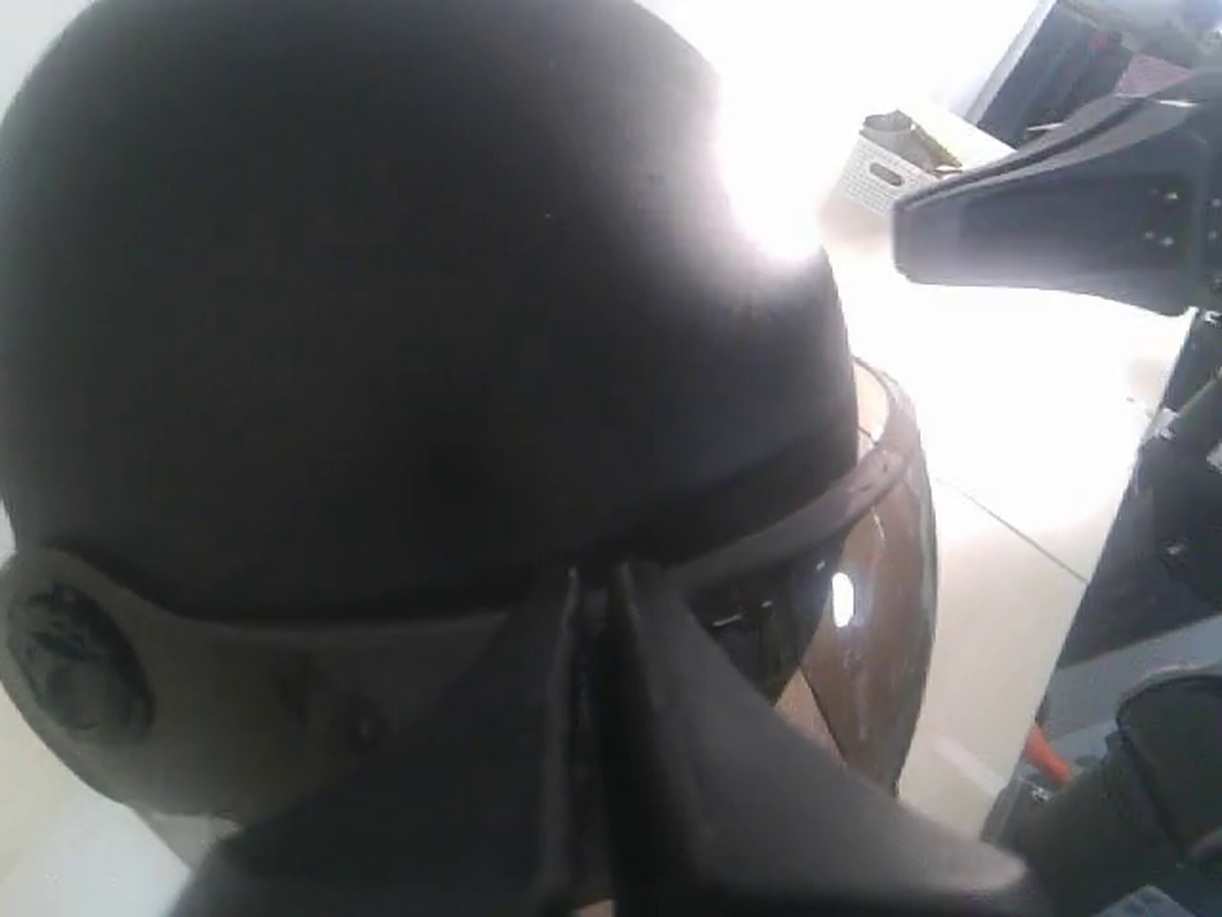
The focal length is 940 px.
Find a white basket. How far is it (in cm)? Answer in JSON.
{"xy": [875, 176], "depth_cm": 128.6}
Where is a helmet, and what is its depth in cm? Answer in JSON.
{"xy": [401, 316], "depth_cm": 13.7}
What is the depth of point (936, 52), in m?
1.552
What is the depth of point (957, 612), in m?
0.761
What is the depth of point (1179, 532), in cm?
127.5
